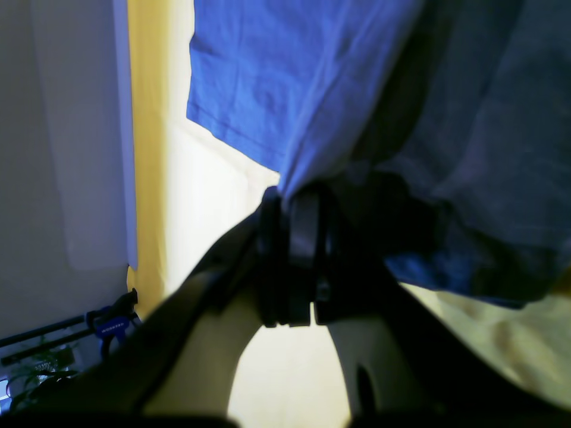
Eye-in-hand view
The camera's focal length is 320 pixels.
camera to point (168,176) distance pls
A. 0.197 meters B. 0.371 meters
B.
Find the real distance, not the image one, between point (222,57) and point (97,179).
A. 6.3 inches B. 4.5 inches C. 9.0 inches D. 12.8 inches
D.
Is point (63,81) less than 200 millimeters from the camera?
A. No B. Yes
A.
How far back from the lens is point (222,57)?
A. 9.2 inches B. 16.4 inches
A.
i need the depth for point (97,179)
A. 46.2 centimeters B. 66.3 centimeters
A.
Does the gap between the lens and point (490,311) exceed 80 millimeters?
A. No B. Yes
B.
